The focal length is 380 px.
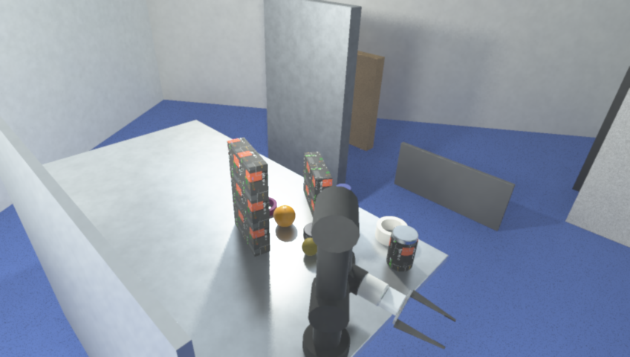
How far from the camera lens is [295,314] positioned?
101.1 centimetres

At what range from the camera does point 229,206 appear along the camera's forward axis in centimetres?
142.1

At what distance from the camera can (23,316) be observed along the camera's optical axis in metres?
1.980

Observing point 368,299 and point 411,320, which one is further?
point 411,320

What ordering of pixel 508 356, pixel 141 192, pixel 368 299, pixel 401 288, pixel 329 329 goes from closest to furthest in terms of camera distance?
pixel 329 329 → pixel 368 299 → pixel 401 288 → pixel 141 192 → pixel 508 356

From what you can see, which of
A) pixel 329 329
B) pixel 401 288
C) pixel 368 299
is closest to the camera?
pixel 329 329

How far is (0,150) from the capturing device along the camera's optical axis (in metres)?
1.090

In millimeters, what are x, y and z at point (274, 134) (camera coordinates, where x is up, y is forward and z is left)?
(339, 2931, 316)

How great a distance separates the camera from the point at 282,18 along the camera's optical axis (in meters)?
2.426

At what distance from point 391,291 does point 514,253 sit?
1.991 m

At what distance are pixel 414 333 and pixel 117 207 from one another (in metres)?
1.127

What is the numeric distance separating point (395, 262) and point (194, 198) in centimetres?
80.1

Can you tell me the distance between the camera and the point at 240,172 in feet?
3.651

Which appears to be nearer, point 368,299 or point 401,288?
point 368,299

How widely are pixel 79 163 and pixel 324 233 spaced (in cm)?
143.5

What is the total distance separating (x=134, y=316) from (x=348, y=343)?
53.9 cm

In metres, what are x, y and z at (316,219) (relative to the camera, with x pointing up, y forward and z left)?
(-0.073, 0.681, -0.003)

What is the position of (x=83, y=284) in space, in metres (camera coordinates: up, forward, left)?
(-0.236, 0.837, 0.516)

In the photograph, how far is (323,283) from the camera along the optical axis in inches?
30.64

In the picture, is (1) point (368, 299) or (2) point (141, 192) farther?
(2) point (141, 192)

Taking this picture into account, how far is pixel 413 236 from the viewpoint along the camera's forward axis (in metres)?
1.117

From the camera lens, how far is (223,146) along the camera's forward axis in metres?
1.846

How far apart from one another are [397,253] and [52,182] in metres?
0.881
